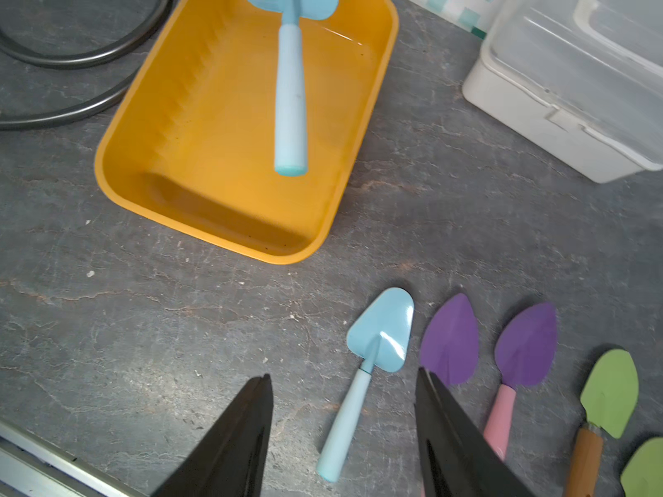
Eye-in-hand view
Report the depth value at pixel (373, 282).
35.8 centimeters or so.
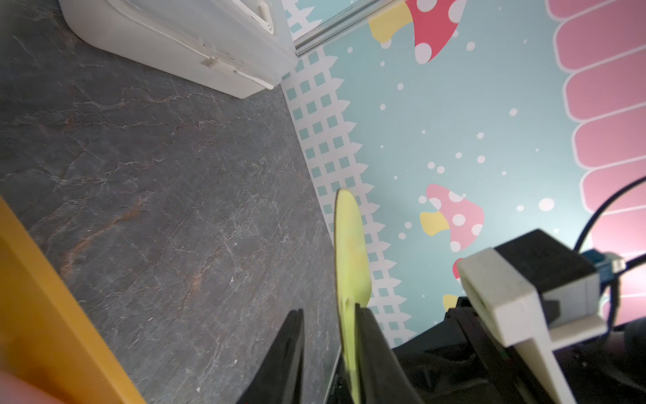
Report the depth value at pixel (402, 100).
61.3 centimeters or so.
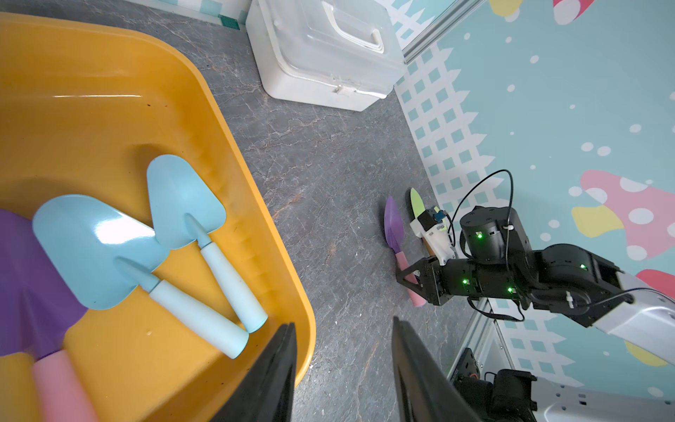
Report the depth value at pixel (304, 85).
38.1 centimeters or so.
